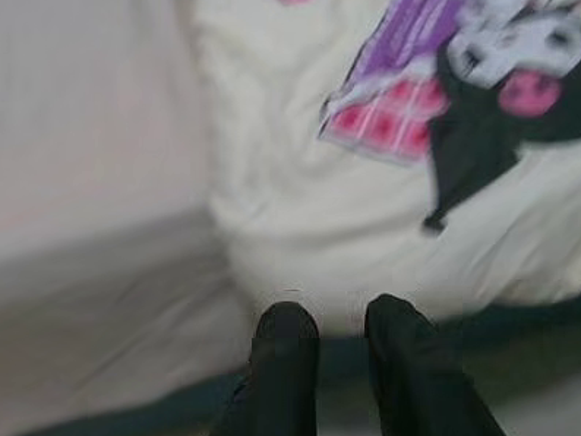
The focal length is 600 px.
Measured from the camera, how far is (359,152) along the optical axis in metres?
0.437

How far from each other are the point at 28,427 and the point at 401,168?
21.15 inches

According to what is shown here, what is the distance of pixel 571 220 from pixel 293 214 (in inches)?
7.51

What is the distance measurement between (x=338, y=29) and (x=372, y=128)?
107 mm

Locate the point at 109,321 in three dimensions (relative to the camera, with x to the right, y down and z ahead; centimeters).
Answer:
(-17.3, 9.8, 56.2)

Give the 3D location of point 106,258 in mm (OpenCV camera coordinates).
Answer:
(-157, 35, 507)

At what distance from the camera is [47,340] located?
1.865 feet

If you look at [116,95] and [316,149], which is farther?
[116,95]

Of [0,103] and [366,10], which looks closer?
[366,10]

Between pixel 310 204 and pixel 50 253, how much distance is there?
0.767 ft

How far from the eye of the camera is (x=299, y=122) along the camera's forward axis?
1.528ft

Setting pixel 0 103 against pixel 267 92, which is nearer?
pixel 267 92

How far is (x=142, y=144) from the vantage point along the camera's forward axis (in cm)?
54.4

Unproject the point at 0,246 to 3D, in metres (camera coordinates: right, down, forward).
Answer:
(-0.248, 0.025, 0.507)

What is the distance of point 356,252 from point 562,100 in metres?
0.185

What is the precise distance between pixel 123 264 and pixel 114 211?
45 mm

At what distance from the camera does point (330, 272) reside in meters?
0.419

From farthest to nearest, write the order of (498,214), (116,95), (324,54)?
(116,95)
(324,54)
(498,214)

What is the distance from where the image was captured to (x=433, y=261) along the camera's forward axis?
412 mm

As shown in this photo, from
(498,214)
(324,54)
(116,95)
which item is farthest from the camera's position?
(116,95)

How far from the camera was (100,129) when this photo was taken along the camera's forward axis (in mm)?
564

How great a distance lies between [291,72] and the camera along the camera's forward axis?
1.608 ft

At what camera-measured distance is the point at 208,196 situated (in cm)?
49.6
